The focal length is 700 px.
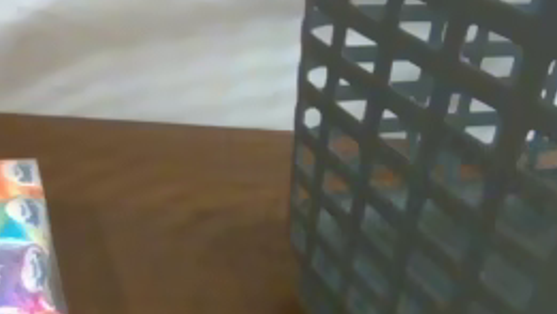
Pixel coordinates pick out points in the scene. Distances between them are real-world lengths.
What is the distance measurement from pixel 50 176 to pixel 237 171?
0.150 m

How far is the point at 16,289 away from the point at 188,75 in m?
0.354

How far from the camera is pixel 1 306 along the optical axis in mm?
277

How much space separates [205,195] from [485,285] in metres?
0.290

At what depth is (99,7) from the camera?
1.893 ft

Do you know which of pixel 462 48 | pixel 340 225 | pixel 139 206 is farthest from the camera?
pixel 139 206

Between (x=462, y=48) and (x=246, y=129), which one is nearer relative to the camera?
(x=462, y=48)

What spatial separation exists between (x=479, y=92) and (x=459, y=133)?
0.062 ft

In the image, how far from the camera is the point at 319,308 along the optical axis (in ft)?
1.317

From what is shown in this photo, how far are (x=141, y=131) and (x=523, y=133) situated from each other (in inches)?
16.55

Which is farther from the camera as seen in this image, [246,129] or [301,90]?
[246,129]

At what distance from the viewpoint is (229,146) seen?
61.1 centimetres

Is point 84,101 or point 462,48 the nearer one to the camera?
point 462,48

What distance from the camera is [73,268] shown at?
413 millimetres

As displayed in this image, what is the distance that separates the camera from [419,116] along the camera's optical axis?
28.8cm

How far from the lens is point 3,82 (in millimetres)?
587

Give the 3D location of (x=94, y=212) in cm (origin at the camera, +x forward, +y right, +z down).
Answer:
(47.5, -12.9, 3.8)

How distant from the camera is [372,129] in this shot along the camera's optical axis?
0.318 metres

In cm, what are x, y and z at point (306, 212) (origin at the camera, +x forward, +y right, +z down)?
(39.7, 1.4, 3.2)

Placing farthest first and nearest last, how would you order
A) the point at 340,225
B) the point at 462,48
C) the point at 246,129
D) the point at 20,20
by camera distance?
1. the point at 246,129
2. the point at 20,20
3. the point at 340,225
4. the point at 462,48

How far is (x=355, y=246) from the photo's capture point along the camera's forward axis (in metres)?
0.351

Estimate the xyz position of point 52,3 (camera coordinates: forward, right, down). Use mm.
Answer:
(567, -187, -127)

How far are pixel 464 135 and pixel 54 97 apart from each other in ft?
1.410
